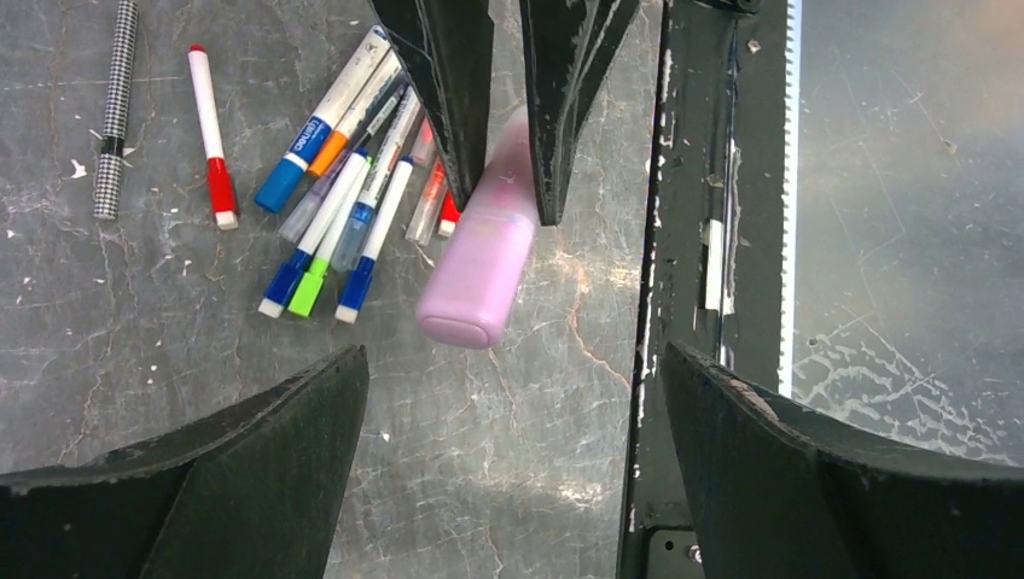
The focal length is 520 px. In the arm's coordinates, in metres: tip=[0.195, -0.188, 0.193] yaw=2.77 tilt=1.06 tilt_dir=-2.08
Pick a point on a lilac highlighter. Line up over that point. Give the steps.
Lilac highlighter: at (467, 300)
Going straight down, the gripper lands at: (446, 367)
Gap right in the picture: about -0.016 m (measured parallel to the ground, though from here the point appears right of the landing spot)
Gap up in the picture: about 0.013 m
Picture right, in the arm's axes = (cos(yaw), sin(yaw)) = (cos(2.77), sin(2.77)) = (-0.932, 0.363)
Picture up, in the arm's axes = (-sin(yaw), cos(yaw)) = (-0.363, -0.932)
Move = gap right * picture right + gap up * picture up = -0.016 * (-0.932, 0.363) + 0.013 * (-0.363, -0.932) = (0.010, -0.018) m
New position = tip + move = (0.195, -0.188) + (0.010, -0.018) = (0.205, -0.206) m
Length of the move = sqrt(0.010^2 + (-0.018)^2) = 0.021 m
Already lined up (within 0.02 m)? 0.021 >= 0.02, so no
